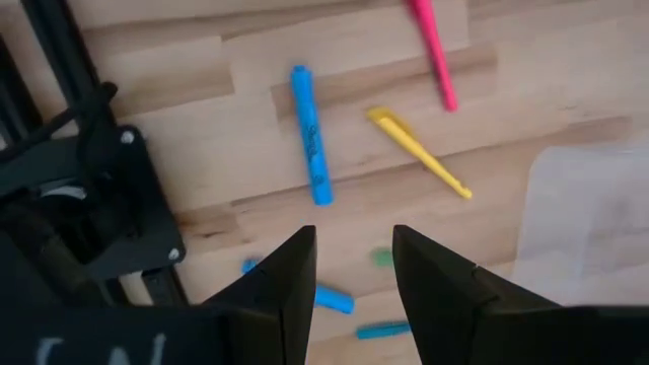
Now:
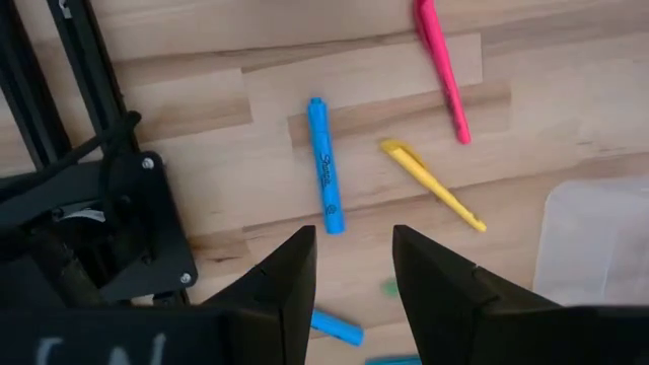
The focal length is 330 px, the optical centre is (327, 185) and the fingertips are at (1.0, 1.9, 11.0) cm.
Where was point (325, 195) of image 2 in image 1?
[312, 166]
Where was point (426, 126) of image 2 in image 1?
[412, 93]
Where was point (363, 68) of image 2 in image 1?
[348, 33]
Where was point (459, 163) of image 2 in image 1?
[446, 131]
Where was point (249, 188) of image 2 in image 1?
[235, 161]
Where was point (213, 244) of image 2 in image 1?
[200, 220]
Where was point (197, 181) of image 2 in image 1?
[180, 156]
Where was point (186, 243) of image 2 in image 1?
[172, 219]
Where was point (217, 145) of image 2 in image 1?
[199, 117]
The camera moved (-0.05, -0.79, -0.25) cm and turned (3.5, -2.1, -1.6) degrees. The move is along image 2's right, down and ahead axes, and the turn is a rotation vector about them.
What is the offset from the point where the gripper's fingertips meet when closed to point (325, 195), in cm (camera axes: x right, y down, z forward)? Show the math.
Same point in image 1: (312, 166)
Lens distortion: small
Without the rotation = (312, 166) rotated by (-3.5, 2.1, 1.6) degrees = (324, 186)
Parallax in y = 186 − 195 = -9 px, too small to triangulate
Depth by eye ≈ 29.0 cm
Right of the camera = (x − centre x) × depth ÷ focal length = (325 − 327) × 29.0 ÷ 330 = -0.2 cm
Down from the camera = (y − centre y) × depth ÷ focal length = (195 − 185) × 29.0 ÷ 330 = 0.9 cm
Offset = (right, down, depth) − fingertips = (-0.2, 0.9, 29.0) − (1.0, 1.9, 11.0) = (-1.2, -1.0, 18.0) cm
If I closed now, would that point be between the fingertips? no
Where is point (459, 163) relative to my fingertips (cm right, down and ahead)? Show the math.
Same point in image 1: (446, 131)
Lens distortion: small
Without the rotation = (446, 131) rotated by (-3.5, 2.1, 1.6) degrees = (460, 154)
Parallax in y = 154 − 163 = -9 px, too small to triangulate
Depth by eye ≈ 30.9 cm
Right of the camera = (x − centre x) × depth ÷ focal length = (459 − 327) × 30.9 ÷ 330 = 12.4 cm
Down from the camera = (y − centre y) × depth ÷ focal length = (163 − 185) × 30.9 ÷ 330 = -2.1 cm
Offset = (right, down, depth) − fingertips = (12.4, -2.1, 30.9) − (1.0, 1.9, 11.0) = (11.4, -4.0, 19.9) cm
If I closed now, would that point be between the fingertips? no
